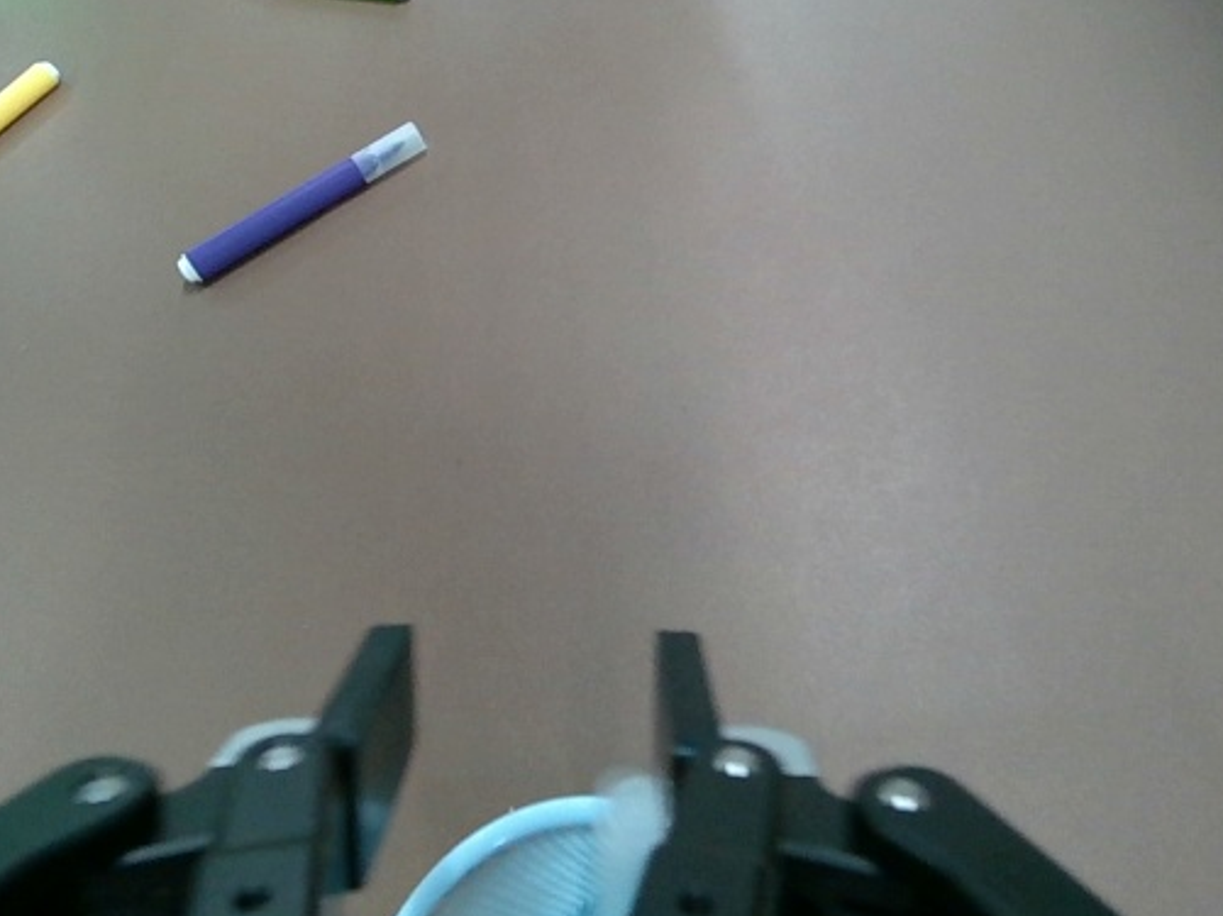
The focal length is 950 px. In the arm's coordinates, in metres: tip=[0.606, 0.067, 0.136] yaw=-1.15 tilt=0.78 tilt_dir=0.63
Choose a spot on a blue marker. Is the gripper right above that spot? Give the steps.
Blue marker: at (213, 257)
Where the gripper would land: (659, 828)
Error right in the picture ~ -0.198 m
Error up in the picture ~ 0.250 m
Picture right, in the arm's axes = (cos(yaw), sin(yaw)) = (cos(-1.15), sin(-1.15)) = (0.408, -0.913)
Picture up, in the arm's axes = (-sin(yaw), cos(yaw)) = (0.913, 0.408)
Move = error right * picture right + error up * picture up = -0.198 * (0.408, -0.913) + 0.250 * (0.913, 0.408) = (0.147, 0.283) m
Goal = tip + move = (0.606, 0.067) + (0.147, 0.283) = (0.753, 0.350) m
Length of the move = sqrt(0.147**2 + 0.283**2) = 0.319 m
Lined up (within 0.02 m)? 0.319 >= 0.02, so no
